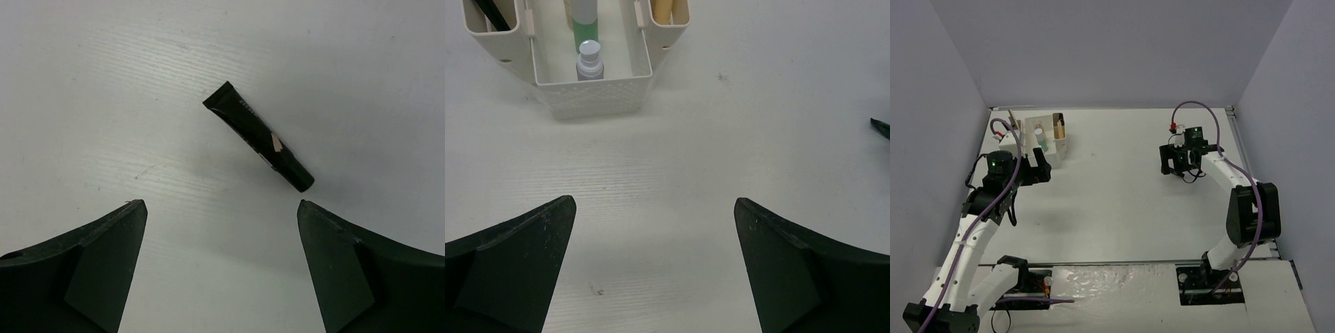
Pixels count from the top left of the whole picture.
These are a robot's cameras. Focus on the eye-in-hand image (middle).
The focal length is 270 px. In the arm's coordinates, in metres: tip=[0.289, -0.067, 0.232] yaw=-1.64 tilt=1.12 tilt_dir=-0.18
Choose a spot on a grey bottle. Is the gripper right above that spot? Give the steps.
Grey bottle: at (589, 61)
Going straight down, the gripper lands at: (621, 219)
Gap right in the image ≈ -0.049 m
Gap up in the image ≈ 0.156 m
Image right, in the arm's axes = (cos(yaw), sin(yaw)) = (cos(-1.64), sin(-1.64)) = (-0.069, -0.998)
Image up, in the arm's axes = (-sin(yaw), cos(yaw)) = (0.998, -0.069)
Move = gap right × image right + gap up × image up = -0.049 × (-0.069, -0.998) + 0.156 × (0.998, -0.069) = (0.159, 0.038) m
Goal = tip + move = (0.289, -0.067) + (0.159, 0.038) = (0.448, -0.029) m
Length of the move = √(0.159² + 0.038²) = 0.163 m
Lined up (within 0.02 m)? 0.163 ≥ 0.02, so no
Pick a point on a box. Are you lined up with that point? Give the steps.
Box: at (594, 97)
Going straight down, the gripper lands at: (621, 219)
Gap right in the image ≈ -0.042 m
Gap up in the image ≈ 0.133 m
Image right, in the arm's axes = (cos(yaw), sin(yaw)) = (cos(-1.64), sin(-1.64)) = (-0.069, -0.998)
Image up, in the arm's axes = (-sin(yaw), cos(yaw)) = (0.998, -0.069)
Move = gap right × image right + gap up × image up = -0.042 × (-0.069, -0.998) + 0.133 × (0.998, -0.069) = (0.136, 0.033) m
Goal = tip + move = (0.289, -0.067) + (0.136, 0.033) = (0.425, -0.034) m
Length of the move = √(0.136² + 0.033²) = 0.140 m
Lined up (within 0.02 m)? 0.140 ≥ 0.02, so no
